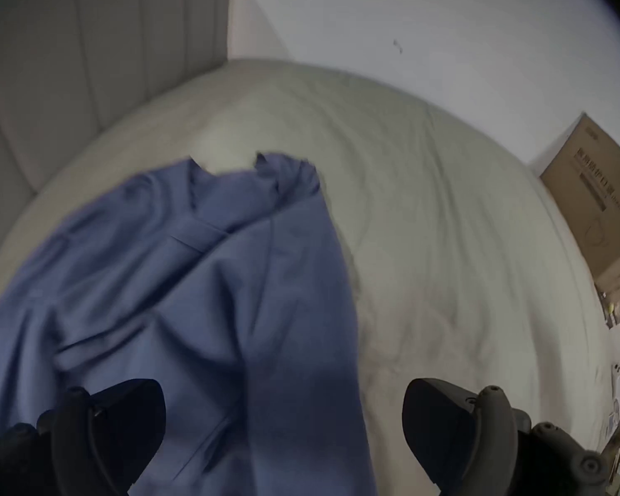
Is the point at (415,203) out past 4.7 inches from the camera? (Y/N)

Y.

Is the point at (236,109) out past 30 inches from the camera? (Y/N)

N.

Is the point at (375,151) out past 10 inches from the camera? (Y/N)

Y.

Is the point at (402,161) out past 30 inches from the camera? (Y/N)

N.

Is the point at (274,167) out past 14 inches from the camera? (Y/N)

N.

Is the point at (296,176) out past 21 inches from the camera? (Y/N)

N.

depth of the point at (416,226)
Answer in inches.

9.8 inches.

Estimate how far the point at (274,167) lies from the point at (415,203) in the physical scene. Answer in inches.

6.8 inches.

